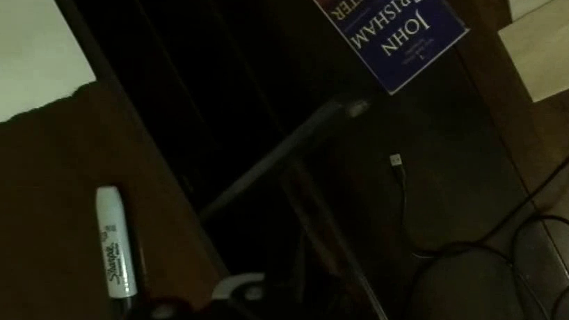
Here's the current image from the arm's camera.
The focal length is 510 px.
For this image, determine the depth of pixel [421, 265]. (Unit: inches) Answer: Around 23.7 in.
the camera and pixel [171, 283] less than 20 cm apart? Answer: No.
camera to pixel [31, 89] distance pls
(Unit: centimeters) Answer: That's 41.4 cm.
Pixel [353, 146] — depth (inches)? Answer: 23.7 in, roughly.
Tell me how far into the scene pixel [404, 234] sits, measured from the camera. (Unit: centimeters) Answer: Its depth is about 60.3 cm.
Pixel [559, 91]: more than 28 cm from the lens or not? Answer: Yes.
